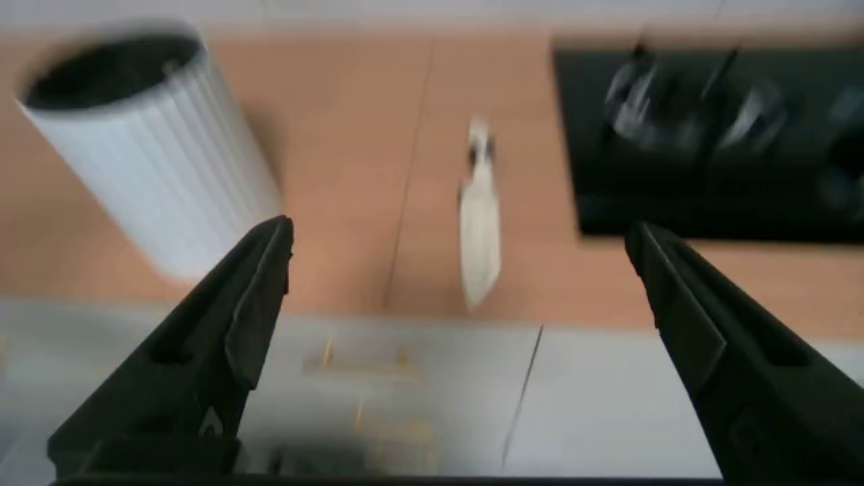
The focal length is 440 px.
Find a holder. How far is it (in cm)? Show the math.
Position in the image: (149, 149)
Edge pixels: (95, 193), (227, 88)
Apparent size = √((227 - 95)² + (193 - 88)²) = 169 px
Real size ≈ 13.4 cm
Distance = focal length · real size / apparent size = 440 · 13.4 / 169 = 34.9 cm
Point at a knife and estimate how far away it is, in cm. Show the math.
Position in the image: (475, 215)
Edge pixels: (459, 214), (500, 213)
Apparent size = √((500 - 459)² + (214 - 213)²) = 41 px
Real size ≈ 4.4 cm
Distance = focal length · real size / apparent size = 440 · 4.4 / 41 = 47.2 cm
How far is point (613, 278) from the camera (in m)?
0.433
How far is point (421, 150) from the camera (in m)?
0.567
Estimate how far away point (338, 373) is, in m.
0.561
